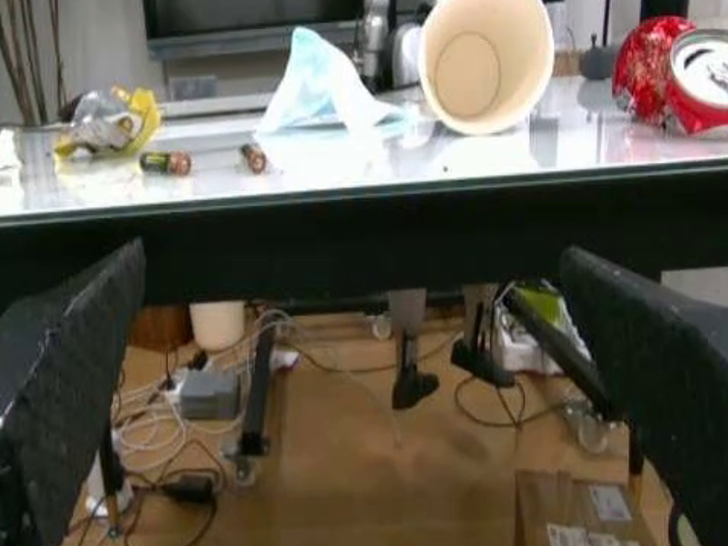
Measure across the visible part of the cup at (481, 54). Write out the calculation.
Actual span ≈ 9.2 cm
Endpoints: (419, 65), (553, 42)
Span in the image = √((553 - 419)² + (65 - 42)²) = 136 px
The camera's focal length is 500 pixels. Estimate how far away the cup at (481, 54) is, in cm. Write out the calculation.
Depth = focal length × actual span / span in the image = 500 × 9.2 / 136 = 33.8 cm
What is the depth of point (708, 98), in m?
0.268
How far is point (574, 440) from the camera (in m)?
1.402
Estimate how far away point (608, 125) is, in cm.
33.3
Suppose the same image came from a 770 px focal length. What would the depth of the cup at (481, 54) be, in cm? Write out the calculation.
Depth = focal length × actual span / span in the image = 770 × 9.2 / 136 = 52.1 cm
